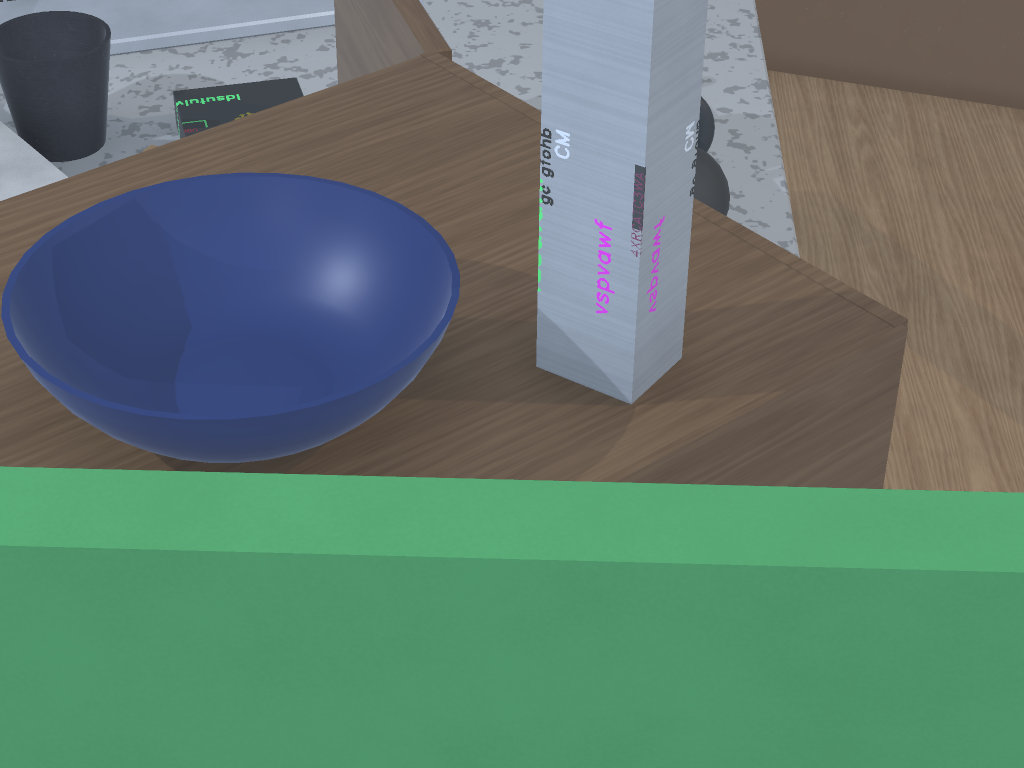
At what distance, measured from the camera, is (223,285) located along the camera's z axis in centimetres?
77.1

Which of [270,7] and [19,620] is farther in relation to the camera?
[270,7]

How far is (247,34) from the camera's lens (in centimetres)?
139.6

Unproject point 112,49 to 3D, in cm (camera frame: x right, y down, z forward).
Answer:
(-28.5, -23.9, 136.8)

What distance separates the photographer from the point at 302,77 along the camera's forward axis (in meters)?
1.348

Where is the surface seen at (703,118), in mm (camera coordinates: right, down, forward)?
(118, -164, 1183)

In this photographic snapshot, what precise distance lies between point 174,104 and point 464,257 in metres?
0.519

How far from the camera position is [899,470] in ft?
8.134

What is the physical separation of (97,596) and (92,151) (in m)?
0.986

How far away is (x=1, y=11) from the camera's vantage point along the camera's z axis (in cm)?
140.4

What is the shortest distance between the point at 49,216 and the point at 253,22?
583 millimetres

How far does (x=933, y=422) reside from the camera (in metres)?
2.564

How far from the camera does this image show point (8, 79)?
3.968ft

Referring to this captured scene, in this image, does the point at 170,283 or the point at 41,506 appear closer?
the point at 41,506

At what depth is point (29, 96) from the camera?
1.211 meters

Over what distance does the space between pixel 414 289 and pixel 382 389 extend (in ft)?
0.286

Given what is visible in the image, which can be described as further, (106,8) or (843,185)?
(843,185)
